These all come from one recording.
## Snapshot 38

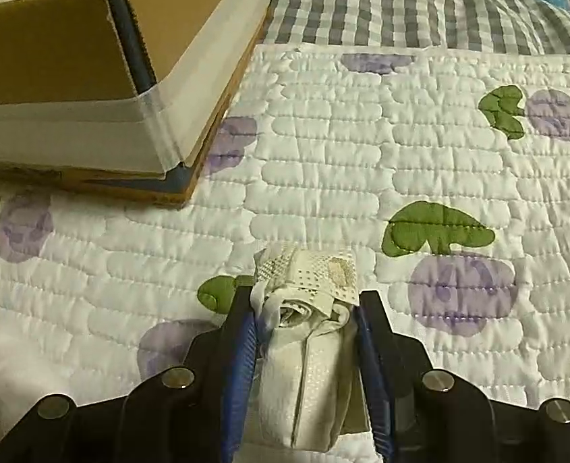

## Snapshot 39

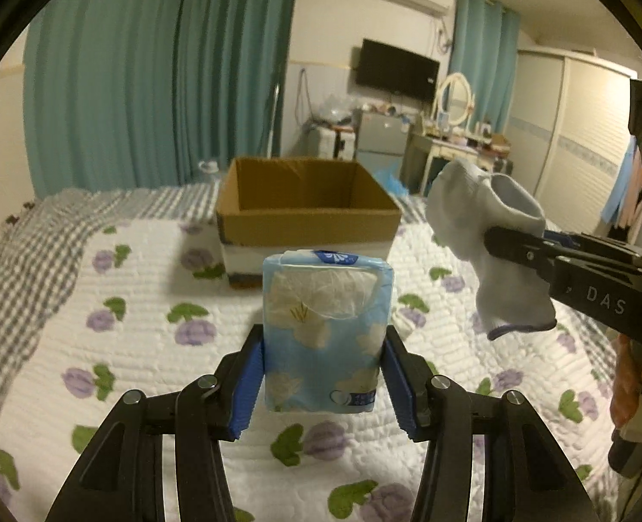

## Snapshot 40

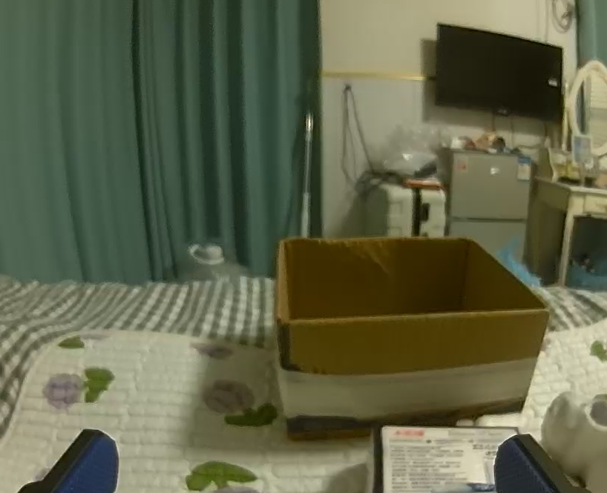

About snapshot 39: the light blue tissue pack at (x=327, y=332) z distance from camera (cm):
10
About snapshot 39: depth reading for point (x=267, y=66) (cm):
167
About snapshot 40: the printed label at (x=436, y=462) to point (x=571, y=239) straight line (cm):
204
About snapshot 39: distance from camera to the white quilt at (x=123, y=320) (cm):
26
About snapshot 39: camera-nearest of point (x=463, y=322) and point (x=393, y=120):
point (x=463, y=322)
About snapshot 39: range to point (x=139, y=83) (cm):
103
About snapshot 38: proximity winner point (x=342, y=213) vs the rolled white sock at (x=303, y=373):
rolled white sock at (x=303, y=373)
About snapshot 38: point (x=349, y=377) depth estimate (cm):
11
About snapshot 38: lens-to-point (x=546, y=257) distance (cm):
16
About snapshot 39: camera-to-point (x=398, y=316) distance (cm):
33
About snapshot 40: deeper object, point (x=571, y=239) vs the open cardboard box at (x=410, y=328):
point (x=571, y=239)
